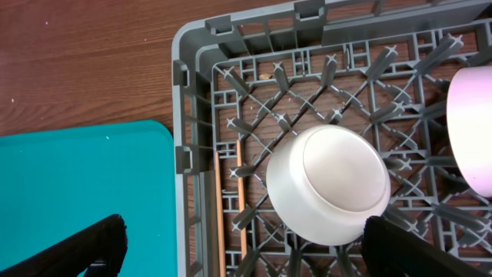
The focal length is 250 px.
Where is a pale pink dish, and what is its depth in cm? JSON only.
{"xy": [470, 124], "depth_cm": 19.0}
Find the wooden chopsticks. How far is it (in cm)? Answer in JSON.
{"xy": [241, 198], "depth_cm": 31.3}
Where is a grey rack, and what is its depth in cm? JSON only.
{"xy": [185, 77], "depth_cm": 28.8}
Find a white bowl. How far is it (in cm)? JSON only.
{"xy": [327, 185], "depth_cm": 21.0}
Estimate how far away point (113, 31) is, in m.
0.43
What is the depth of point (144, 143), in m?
0.39
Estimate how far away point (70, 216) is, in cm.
40.7
